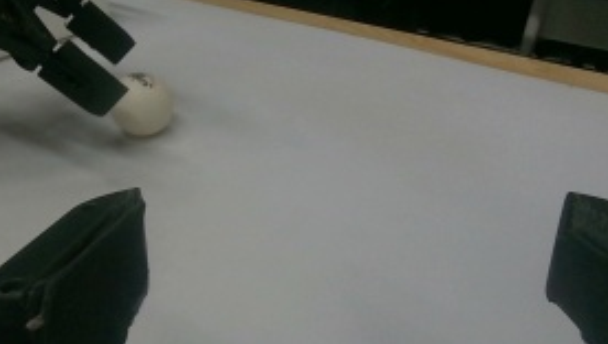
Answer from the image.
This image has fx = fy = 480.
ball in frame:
Yes
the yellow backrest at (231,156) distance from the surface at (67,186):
Not in frame
